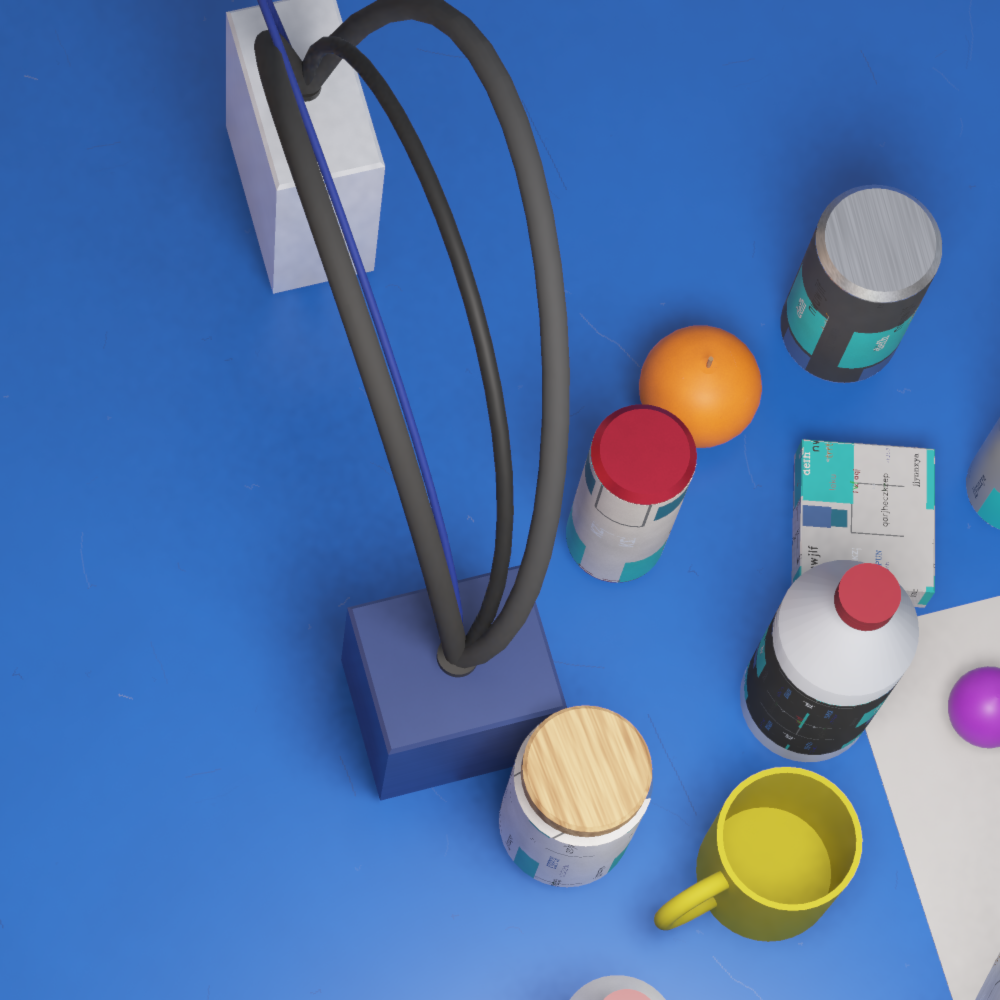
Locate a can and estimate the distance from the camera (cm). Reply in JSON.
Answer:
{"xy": [860, 283], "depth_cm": 166.4}

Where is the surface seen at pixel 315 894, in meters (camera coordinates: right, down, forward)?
(-0.094, 0.201, 1.661)

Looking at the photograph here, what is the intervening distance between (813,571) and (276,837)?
0.310 metres

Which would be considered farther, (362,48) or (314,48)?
(362,48)

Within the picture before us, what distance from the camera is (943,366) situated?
1786mm

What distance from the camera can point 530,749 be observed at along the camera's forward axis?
1574 millimetres

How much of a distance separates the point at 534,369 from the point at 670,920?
1.062ft

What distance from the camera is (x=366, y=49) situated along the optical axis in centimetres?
182.2

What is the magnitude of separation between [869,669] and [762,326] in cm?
27.7

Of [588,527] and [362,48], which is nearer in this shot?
[588,527]

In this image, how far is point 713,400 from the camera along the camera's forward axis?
67.24 inches

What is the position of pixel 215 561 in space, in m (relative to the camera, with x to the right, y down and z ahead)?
(-0.150, 0.032, 1.716)

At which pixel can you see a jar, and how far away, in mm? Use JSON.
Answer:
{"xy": [576, 796], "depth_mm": 1568}

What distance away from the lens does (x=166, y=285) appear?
176.5cm

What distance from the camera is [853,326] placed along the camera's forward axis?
1700 millimetres

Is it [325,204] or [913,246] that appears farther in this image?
[913,246]

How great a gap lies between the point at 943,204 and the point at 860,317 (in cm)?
16.1

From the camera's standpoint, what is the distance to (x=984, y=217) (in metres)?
1.818

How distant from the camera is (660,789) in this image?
5.558ft
